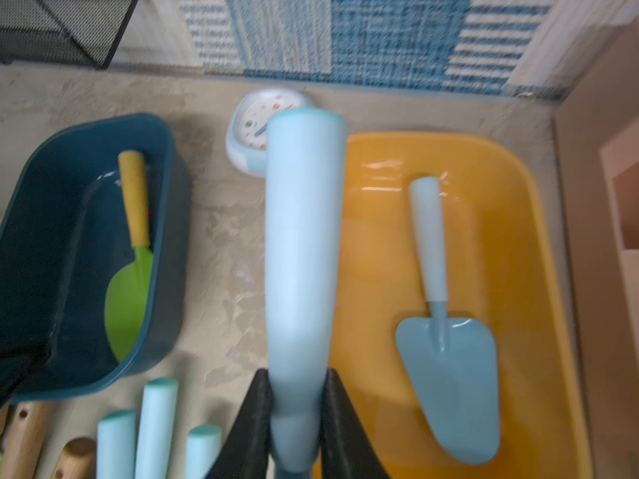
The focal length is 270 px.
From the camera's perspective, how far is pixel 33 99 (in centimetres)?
39.1

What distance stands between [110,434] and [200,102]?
35.8 centimetres

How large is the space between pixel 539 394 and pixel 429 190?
0.155 metres

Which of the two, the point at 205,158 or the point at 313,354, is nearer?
the point at 313,354

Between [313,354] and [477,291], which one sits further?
[477,291]

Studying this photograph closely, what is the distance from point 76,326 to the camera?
0.256 metres

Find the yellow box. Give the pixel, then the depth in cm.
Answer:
(433, 141), 23.6 cm

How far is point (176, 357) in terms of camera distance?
24.2cm

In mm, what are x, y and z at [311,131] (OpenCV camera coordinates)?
(-2, -25, 68)

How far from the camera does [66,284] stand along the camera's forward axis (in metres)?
0.269

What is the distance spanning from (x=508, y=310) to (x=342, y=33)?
1.061ft

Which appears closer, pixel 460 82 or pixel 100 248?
pixel 100 248

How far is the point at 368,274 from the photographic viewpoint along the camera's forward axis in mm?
257

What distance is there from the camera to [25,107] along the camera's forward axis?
387mm

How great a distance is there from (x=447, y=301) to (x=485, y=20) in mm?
273

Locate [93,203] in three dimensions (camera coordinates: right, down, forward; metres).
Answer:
(-0.277, -0.041, 0.305)

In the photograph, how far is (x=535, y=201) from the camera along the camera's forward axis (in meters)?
0.206

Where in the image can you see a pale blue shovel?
[304,228]

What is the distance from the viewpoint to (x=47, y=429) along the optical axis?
225 millimetres
